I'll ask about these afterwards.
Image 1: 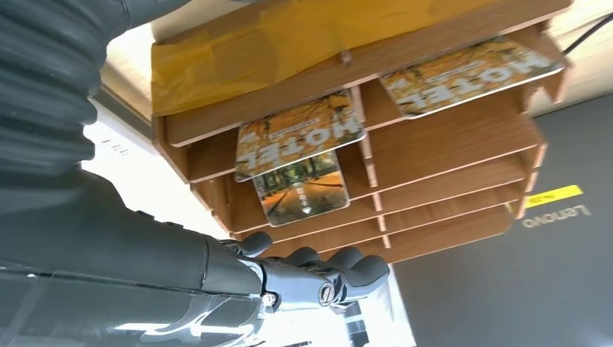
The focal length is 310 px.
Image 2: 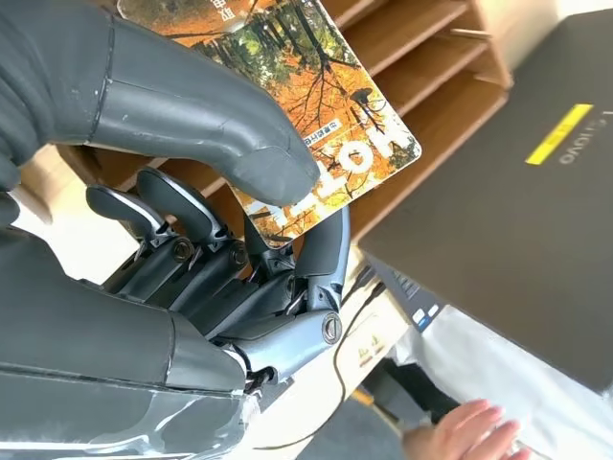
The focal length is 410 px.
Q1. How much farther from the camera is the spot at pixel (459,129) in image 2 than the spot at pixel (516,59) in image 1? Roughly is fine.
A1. 10 cm

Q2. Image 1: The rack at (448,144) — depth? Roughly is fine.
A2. 19 cm

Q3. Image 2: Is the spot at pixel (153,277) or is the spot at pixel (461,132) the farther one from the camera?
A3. The spot at pixel (461,132)

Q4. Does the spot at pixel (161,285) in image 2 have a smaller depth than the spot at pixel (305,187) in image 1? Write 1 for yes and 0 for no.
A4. 1

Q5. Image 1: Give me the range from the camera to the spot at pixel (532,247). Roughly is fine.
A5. 32 cm

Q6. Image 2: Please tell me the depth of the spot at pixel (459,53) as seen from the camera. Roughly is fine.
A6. 22 cm

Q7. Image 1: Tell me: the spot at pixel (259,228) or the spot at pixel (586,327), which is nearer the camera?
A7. The spot at pixel (259,228)

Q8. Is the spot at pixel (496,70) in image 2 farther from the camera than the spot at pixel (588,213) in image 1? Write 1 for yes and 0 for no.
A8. 0

